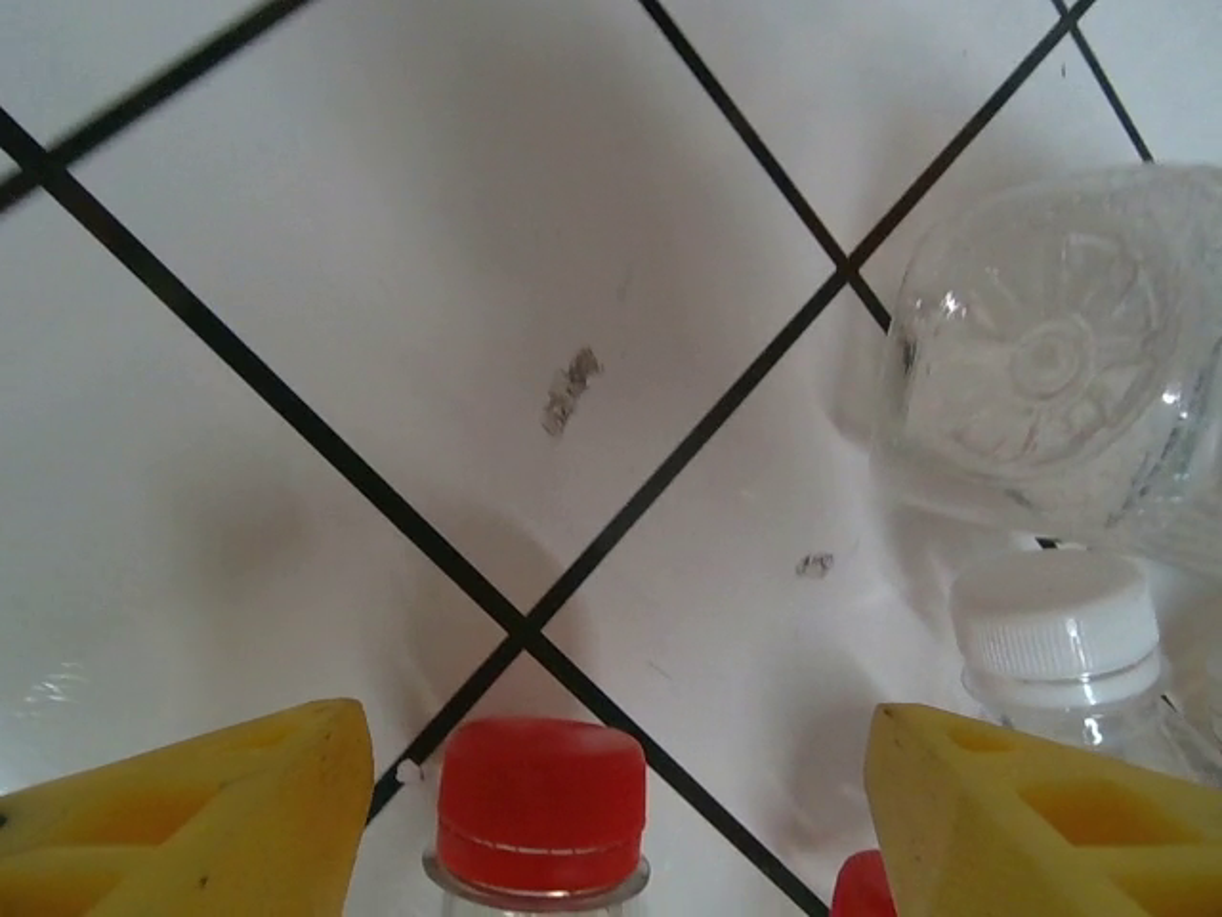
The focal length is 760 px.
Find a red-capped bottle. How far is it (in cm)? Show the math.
Pixel: (541, 807)
Opposite edges: (438, 816), (644, 816)
Span in pixels = 644 - 438 = 206 px
Physical span ≈ 2.9 cm
Distance from the camera = focal length × physical span / span in pixels = 760 × 2.9 / 206 = 10.7 cm
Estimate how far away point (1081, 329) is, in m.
0.120
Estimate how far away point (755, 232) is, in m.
0.151
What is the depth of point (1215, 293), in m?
0.106
